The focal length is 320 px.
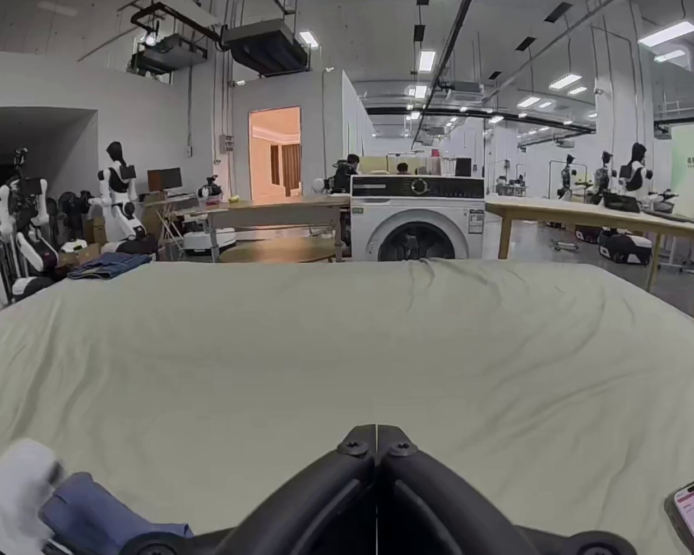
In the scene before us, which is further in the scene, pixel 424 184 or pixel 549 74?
pixel 549 74

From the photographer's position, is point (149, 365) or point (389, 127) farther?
point (389, 127)

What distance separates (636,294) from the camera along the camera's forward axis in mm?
623

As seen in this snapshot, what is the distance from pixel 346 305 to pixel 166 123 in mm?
6397

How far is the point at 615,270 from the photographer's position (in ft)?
9.49

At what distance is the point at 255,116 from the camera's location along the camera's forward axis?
6.22 metres

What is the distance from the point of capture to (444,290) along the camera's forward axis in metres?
0.70

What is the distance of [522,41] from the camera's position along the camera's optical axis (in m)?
6.38

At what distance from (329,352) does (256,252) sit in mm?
1507

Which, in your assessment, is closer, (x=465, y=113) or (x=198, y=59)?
(x=198, y=59)

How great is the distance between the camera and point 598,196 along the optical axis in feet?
13.12

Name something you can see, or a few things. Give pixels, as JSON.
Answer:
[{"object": "shirt", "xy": [93, 503]}]

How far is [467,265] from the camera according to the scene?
0.89 meters

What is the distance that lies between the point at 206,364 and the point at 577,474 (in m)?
0.50

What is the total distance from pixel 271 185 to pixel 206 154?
1.92 m

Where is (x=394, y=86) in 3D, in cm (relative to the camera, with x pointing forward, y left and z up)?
(745.4, -117.6, 508.9)

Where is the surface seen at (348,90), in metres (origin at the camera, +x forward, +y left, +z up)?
(6.147, 0.037, 4.034)

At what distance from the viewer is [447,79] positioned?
7.36 m
